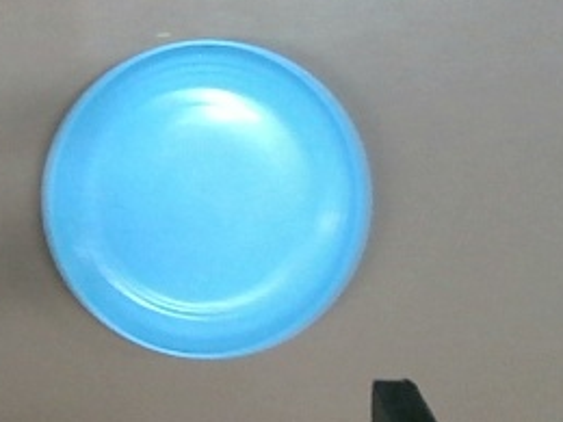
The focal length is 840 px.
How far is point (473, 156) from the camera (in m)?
0.538
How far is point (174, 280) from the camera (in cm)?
53.0
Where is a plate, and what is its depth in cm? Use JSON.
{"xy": [206, 195], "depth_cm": 53.0}
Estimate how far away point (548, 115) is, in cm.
53.7
